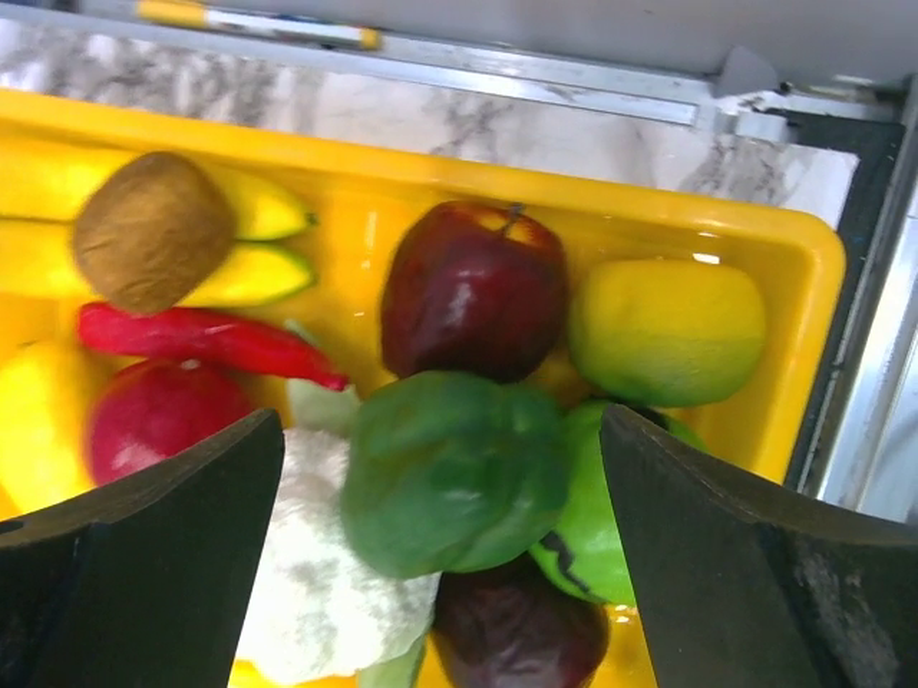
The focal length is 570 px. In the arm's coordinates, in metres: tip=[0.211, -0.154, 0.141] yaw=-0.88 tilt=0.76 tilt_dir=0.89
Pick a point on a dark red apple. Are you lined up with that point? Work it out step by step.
Dark red apple: at (476, 287)
Spot straight below the gripper: (462, 395)
Error right in the image ≈ 0.002 m
Error up in the image ≈ 0.034 m
Image right, in the arm's axes = (cos(yaw), sin(yaw)) = (cos(-0.88), sin(-0.88)) = (0.637, -0.771)
Image up, in the arm's axes = (-sin(yaw), cos(yaw)) = (0.771, 0.637)
Move = error right × image right + error up × image up = 0.002 × (0.637, -0.771) + 0.034 × (0.771, 0.637) = (0.027, 0.020) m
New position = tip + move = (0.211, -0.154) + (0.027, 0.020) = (0.238, -0.134) m
Length of the move = √(0.027² + 0.020²) = 0.034 m
Lined up (within 0.02 m)? 0.034 ≥ 0.02, so no
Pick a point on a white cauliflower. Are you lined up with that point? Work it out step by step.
White cauliflower: at (326, 617)
Spot straight below the gripper: (462, 395)
Error right in the image ≈ -0.060 m
Error up in the image ≈ -0.097 m
Image right, in the arm's axes = (cos(yaw), sin(yaw)) = (cos(-0.88), sin(-0.88)) = (0.637, -0.771)
Image up, in the arm's axes = (-sin(yaw), cos(yaw)) = (0.771, 0.637)
Move = error right × image right + error up × image up = -0.060 × (0.637, -0.771) + (-0.097) × (0.771, 0.637) = (-0.113, -0.016) m
New position = tip + move = (0.211, -0.154) + (-0.113, -0.016) = (0.098, -0.170) m
Length of the move = √((-0.113)² + (-0.016)²) = 0.114 m
Lined up (within 0.02 m)? 0.114 ≥ 0.02, so no
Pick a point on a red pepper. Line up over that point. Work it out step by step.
Red pepper: at (180, 333)
Spot straight below the gripper: (462, 395)
Error right in the image ≈ -0.149 m
Error up in the image ≈ 0.011 m
Image right, in the arm's axes = (cos(yaw), sin(yaw)) = (cos(-0.88), sin(-0.88)) = (0.637, -0.771)
Image up, in the arm's axes = (-sin(yaw), cos(yaw)) = (0.771, 0.637)
Move = error right × image right + error up × image up = -0.149 × (0.637, -0.771) + 0.011 × (0.771, 0.637) = (-0.086, 0.122) m
New position = tip + move = (0.211, -0.154) + (-0.086, 0.122) = (0.125, -0.032) m
Length of the move = √((-0.086)² + 0.122²) = 0.149 m
Lined up before the move (within 0.02 m)? 0.149 ≥ 0.02, so no
